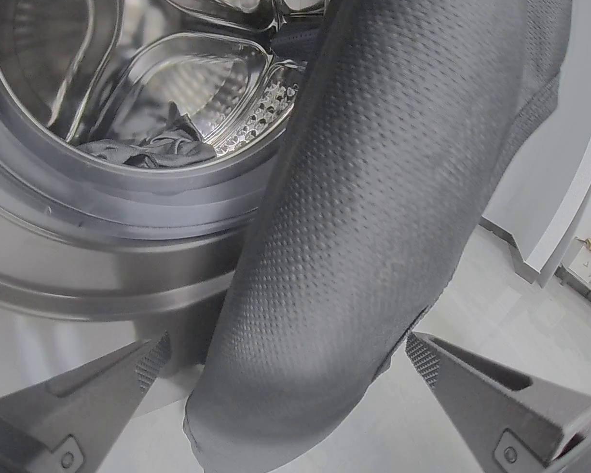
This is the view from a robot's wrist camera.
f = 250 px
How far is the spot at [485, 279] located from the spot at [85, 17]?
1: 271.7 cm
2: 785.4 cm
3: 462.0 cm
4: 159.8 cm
4
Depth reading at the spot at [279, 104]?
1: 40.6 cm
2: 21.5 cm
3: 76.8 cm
1
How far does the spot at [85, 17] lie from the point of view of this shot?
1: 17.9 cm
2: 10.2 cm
1
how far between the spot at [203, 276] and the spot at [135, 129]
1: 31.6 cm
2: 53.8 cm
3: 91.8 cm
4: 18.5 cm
1
